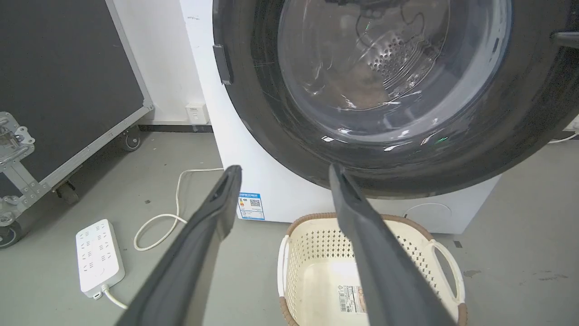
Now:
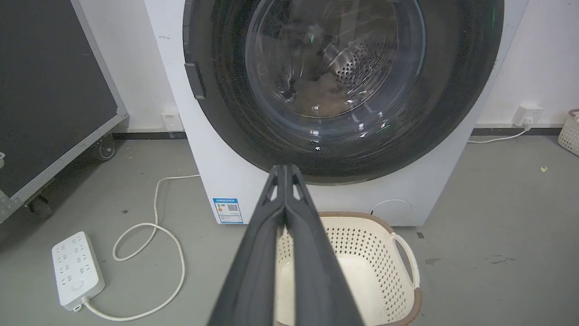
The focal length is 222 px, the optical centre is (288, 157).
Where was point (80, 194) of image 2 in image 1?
[106, 182]
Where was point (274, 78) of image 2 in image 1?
[307, 64]
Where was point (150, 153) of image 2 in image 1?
[174, 145]
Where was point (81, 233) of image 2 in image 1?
[105, 221]
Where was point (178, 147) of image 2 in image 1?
[201, 140]
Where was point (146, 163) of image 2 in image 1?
[169, 155]
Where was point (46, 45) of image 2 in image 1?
[78, 35]
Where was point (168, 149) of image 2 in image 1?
[192, 142]
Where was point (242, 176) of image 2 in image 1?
[267, 170]
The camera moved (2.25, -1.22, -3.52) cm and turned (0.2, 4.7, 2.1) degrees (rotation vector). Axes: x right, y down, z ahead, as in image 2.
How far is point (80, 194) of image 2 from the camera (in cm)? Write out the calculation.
Match in image 1: (106, 182)
Lens distortion: too large to triangulate
Estimated depth ≈ 87.6 cm
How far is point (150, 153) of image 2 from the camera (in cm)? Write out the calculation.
Match in image 1: (174, 145)
Lens distortion: small
Corrected for the turn = (174, 145) rotated by (-0.2, -4.7, -2.1) degrees = (150, 150)
Shift in y = 150 - 153 = -3 px, too small to triangulate
Estimated depth ≈ 108.9 cm
